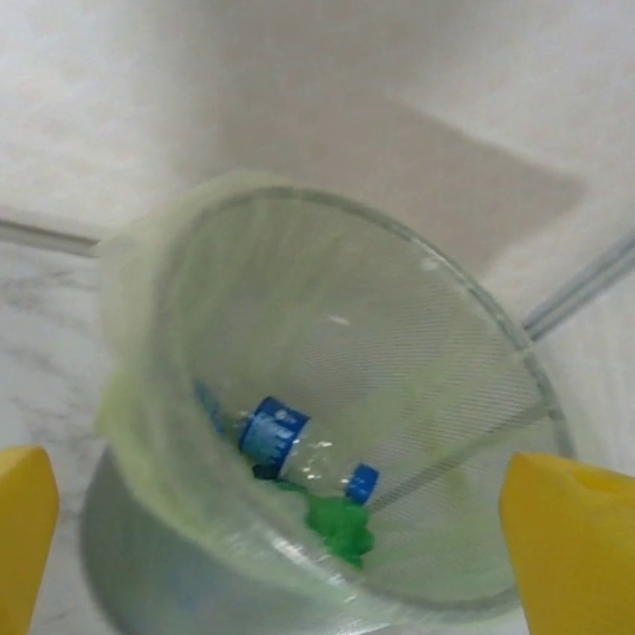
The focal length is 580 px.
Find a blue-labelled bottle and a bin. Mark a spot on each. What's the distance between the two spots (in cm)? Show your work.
Blue-labelled bottle: pixel (278, 432), depth ≈ 46.7 cm
Bin: pixel (153, 335), depth ≈ 24.4 cm
Difference across the image ≈ 10.8 cm
Depth difference = 46.7 - 24.4 = 22.3 cm
Total distance = √(difference across the image² + depth difference²) = √(10.8² + 22.3²) = 24.8 cm
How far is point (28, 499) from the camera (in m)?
0.09
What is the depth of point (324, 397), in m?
0.51
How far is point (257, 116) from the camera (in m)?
0.57
